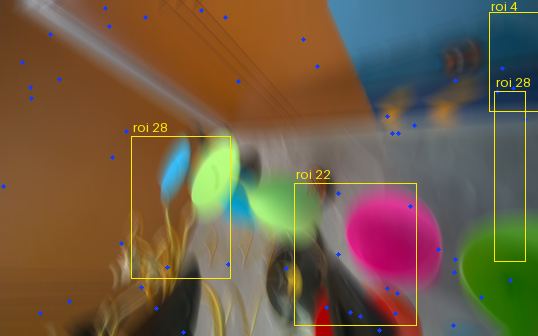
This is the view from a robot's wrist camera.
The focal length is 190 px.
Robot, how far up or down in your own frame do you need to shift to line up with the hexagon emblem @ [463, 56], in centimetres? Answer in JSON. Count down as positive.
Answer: {"down_cm": -10}
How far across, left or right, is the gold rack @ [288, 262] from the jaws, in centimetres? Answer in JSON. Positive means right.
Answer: {"right_cm": 5}
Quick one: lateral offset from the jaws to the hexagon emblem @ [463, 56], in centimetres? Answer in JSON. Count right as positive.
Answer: {"right_cm": 28}
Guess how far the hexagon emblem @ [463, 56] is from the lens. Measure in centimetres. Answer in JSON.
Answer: {"value_cm": 26}
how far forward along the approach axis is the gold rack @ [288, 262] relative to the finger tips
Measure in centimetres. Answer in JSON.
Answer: {"value_cm": 21}
